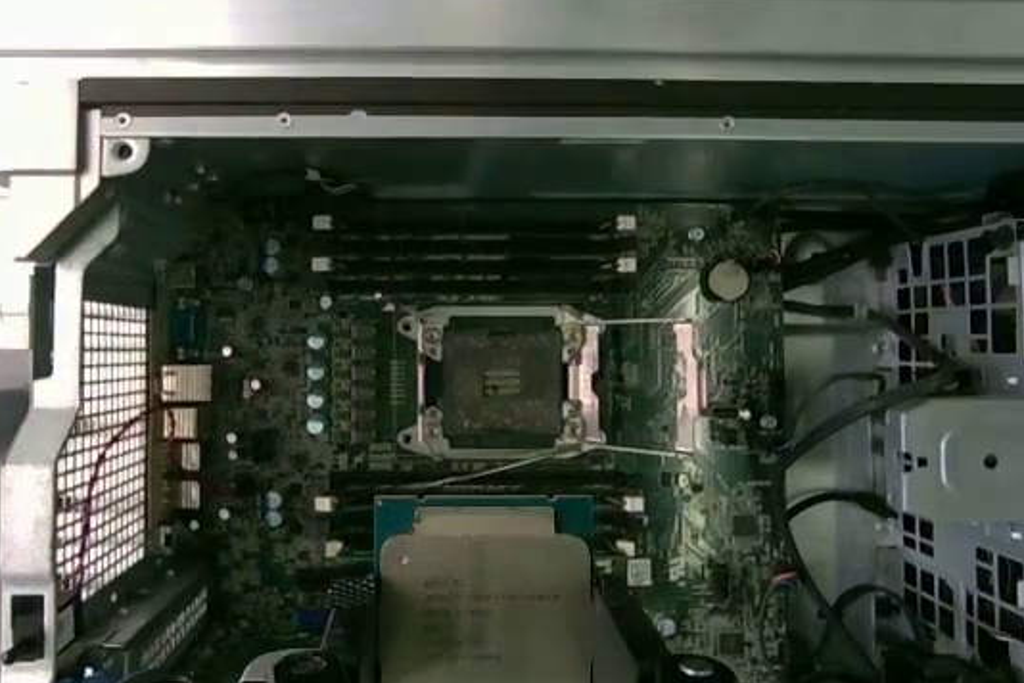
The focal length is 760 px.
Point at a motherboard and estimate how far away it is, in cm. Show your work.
Pixel: (401, 350)
Endpoints: (164, 427), (774, 448)
Size in the image = sqrt((774 - 164)^2 + (448 - 427)^2) = 610 px
Real size: about 29.6 cm
Distance = focal length * real size / size in the image = 760 * 29.6 / 610 = 36.9 cm
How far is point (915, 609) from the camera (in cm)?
37.3
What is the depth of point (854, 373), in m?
0.392
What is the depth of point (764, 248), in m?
0.386
